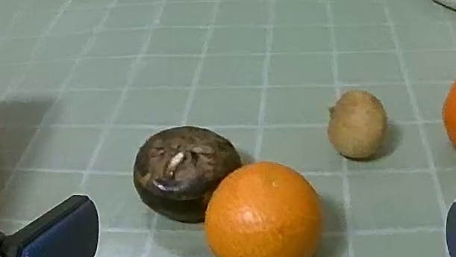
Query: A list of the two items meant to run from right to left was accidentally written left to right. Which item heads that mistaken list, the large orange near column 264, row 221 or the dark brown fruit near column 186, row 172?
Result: The dark brown fruit
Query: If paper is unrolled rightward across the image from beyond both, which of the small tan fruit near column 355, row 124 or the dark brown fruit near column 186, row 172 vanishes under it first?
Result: The dark brown fruit
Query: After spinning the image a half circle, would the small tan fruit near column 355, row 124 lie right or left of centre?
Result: Left
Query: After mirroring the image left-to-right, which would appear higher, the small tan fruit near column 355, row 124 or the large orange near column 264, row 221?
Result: The small tan fruit
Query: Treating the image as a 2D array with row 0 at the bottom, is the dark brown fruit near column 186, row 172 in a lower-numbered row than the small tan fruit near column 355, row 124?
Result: Yes
